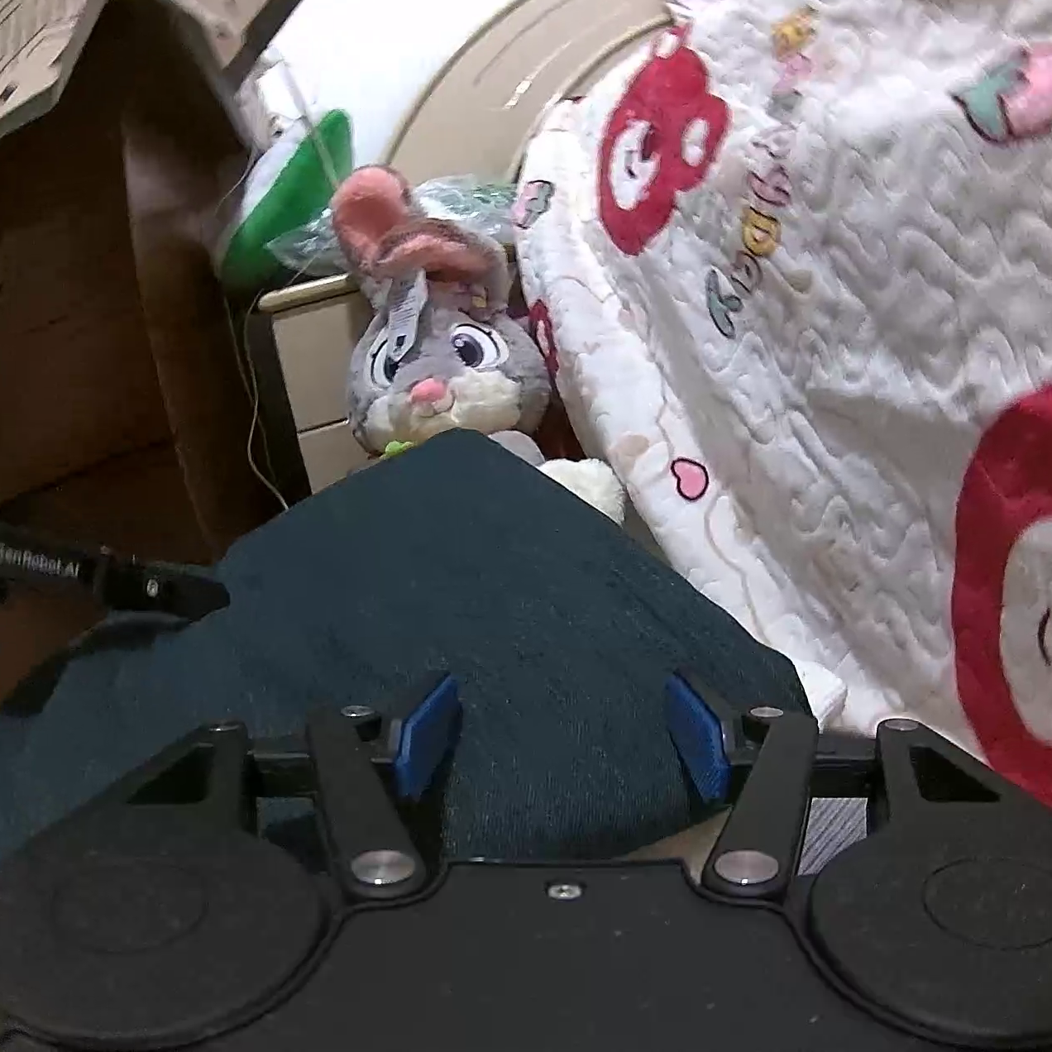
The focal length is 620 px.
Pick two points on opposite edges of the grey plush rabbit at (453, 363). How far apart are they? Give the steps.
Actual size ≈ 18.9 cm
Edges: (348, 417), (523, 329)
Size in pixels = sqrt((523 - 348)^2 + (417 - 329)^2) = 196 px
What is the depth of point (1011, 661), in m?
0.24
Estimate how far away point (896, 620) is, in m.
0.32
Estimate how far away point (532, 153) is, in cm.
65.2
